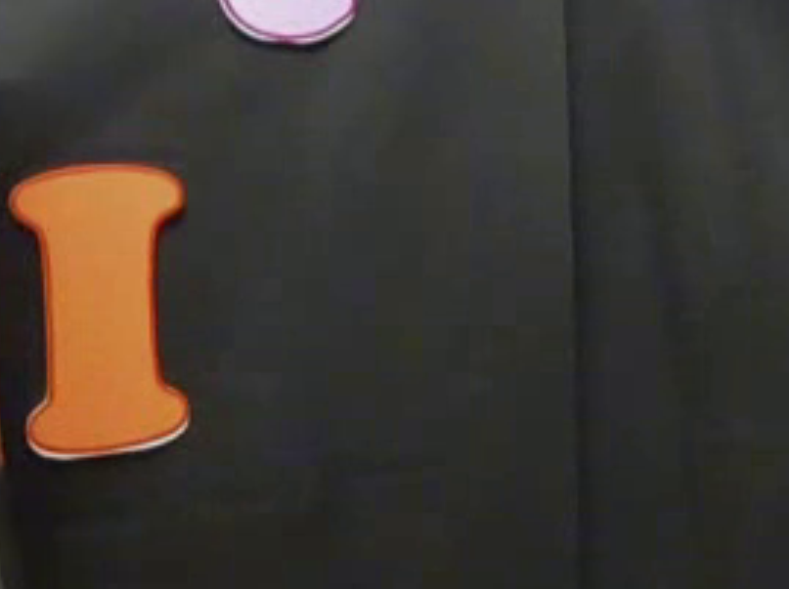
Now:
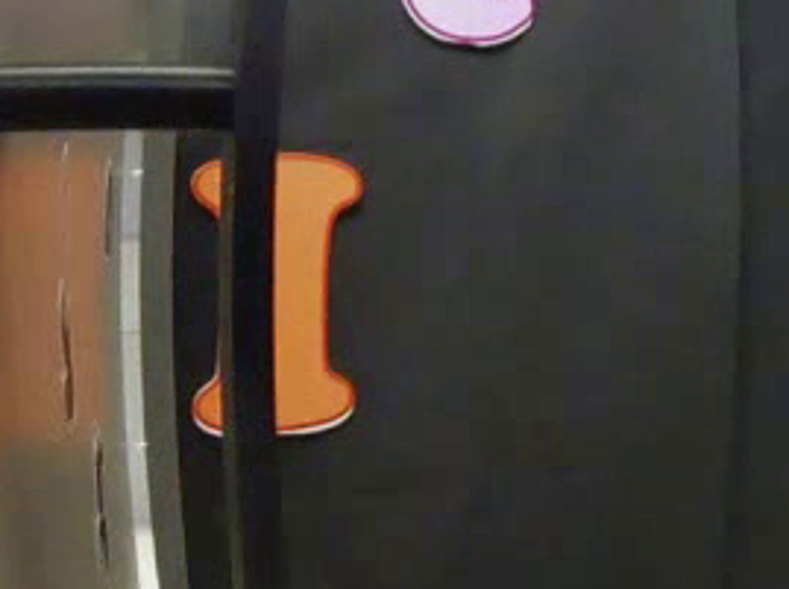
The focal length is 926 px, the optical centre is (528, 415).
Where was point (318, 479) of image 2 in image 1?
[157, 496]
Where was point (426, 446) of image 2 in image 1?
[264, 456]
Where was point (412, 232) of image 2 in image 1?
[237, 237]
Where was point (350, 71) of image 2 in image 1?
[167, 75]
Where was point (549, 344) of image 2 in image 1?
[384, 342]
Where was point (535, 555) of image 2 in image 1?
[387, 556]
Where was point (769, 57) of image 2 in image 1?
[596, 41]
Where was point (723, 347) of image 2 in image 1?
[561, 335]
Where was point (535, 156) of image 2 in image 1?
[359, 153]
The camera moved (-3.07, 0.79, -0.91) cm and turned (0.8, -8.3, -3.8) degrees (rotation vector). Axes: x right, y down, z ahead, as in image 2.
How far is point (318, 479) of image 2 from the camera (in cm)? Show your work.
Same point in image 1: (157, 496)
Lens distortion: too large to triangulate
Depth by eye ≈ 98.6 cm
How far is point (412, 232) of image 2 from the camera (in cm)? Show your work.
Same point in image 1: (237, 237)
Lens distortion: too large to triangulate
Depth by eye ≈ 98.3 cm
